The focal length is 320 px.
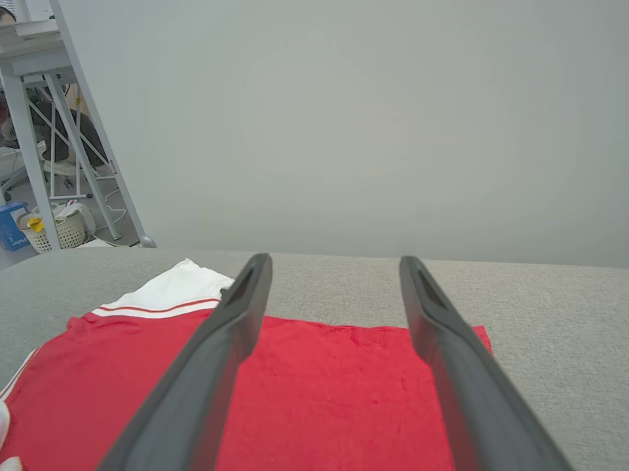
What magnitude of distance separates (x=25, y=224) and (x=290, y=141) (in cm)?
127.3

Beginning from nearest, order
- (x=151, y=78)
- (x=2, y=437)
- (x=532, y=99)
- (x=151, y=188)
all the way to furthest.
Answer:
(x=2, y=437), (x=532, y=99), (x=151, y=78), (x=151, y=188)

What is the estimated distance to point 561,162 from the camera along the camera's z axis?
1.550 ft

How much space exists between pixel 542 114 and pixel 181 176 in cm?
67.2

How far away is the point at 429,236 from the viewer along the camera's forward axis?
0.59m

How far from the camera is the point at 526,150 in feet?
1.57

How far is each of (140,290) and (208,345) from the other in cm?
37.0

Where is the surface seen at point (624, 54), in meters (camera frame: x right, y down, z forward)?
(0.406, -0.238, 0.390)

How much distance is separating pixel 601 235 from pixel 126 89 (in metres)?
0.91

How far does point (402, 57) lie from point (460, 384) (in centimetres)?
51.3

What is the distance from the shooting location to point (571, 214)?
0.50 m

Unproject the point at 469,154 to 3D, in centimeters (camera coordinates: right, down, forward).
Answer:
(24.8, -13.1, 50.6)

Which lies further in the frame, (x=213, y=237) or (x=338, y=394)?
(x=213, y=237)

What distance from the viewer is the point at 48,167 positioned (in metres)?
1.98

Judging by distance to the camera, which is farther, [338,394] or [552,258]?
[552,258]

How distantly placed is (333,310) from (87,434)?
0.22 meters

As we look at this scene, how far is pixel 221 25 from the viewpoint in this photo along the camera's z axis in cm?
53.1

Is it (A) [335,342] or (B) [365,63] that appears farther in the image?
(B) [365,63]

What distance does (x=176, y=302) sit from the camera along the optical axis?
1.180ft

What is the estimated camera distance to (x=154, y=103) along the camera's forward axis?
0.64 m

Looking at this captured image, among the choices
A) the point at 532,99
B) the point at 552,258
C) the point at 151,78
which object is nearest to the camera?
the point at 532,99

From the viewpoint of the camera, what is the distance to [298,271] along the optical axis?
40.9 cm

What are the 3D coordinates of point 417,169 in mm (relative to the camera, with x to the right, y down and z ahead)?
(176, -113, 542)
